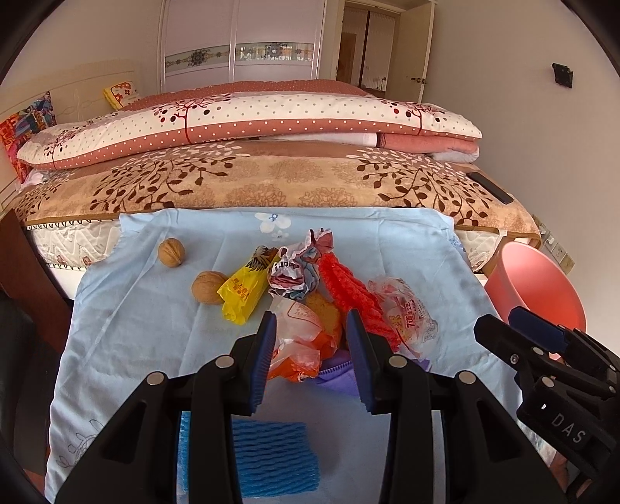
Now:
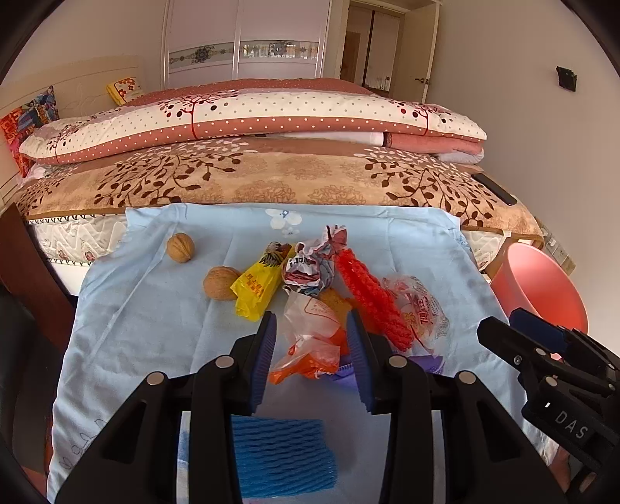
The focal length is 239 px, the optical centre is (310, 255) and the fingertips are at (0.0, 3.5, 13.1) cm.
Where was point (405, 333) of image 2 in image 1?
[390, 337]
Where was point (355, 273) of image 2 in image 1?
[337, 277]
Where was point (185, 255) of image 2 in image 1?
[176, 260]
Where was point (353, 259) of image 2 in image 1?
[335, 263]
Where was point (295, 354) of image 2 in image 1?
[276, 357]
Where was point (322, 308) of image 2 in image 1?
[305, 312]
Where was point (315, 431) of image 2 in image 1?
[298, 434]
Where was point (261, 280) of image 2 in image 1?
[247, 284]
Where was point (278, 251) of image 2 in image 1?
[264, 255]
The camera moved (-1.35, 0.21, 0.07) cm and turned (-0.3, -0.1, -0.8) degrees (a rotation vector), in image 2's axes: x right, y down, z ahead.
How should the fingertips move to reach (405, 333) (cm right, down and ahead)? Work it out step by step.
Match in image 1: (390, 337)
Lens distortion: too large to triangulate
Depth by eye ≈ 16.7 cm
Right of the camera ≈ 7.3 cm
Down from the camera ≈ 6.0 cm
From the fingertips = (right, down, depth) - fingertips = (7.3, 6.0, 16.7) - (0.0, 3.5, 13.1) = (7.3, 2.5, 3.6) cm
Between the fingers? no
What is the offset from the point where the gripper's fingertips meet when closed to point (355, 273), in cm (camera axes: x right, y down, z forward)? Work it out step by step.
Match in image 1: (337, 277)
Lens distortion: too large to triangulate
Depth by eye ≈ 16.7 cm
Right of the camera = (x - centre x) * depth / focal length = (355 - 310) * 16.7 / 239 = 3.1 cm
Down from the camera = (y - centre y) * depth / focal length = (273 - 255) * 16.7 / 239 = 1.3 cm
From the fingertips = (right, down, depth) - fingertips = (3.1, 1.3, 16.7) - (0.0, 3.5, 13.1) = (3.1, -2.2, 3.6) cm
Between the fingers? no
